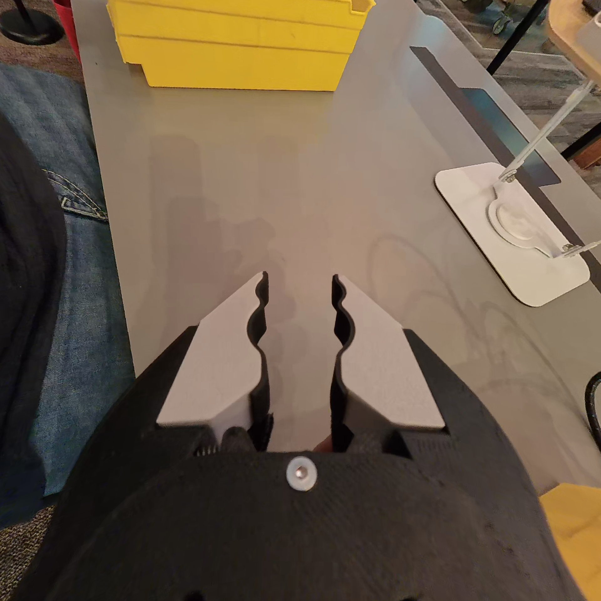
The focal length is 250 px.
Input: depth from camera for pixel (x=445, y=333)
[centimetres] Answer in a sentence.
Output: Its depth is about 27.3 cm.
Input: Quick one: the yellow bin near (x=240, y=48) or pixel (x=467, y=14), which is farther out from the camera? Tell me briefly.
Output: pixel (x=467, y=14)
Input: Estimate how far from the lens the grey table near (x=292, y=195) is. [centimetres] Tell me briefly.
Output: Depth: 29.9 cm.
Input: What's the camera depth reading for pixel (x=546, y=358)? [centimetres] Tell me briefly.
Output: Roughly 29.1 cm.
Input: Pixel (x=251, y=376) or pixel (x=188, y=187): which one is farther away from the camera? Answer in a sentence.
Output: Pixel (x=188, y=187) is deeper.
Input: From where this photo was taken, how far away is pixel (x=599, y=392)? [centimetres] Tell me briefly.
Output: Estimated at 28.9 cm.
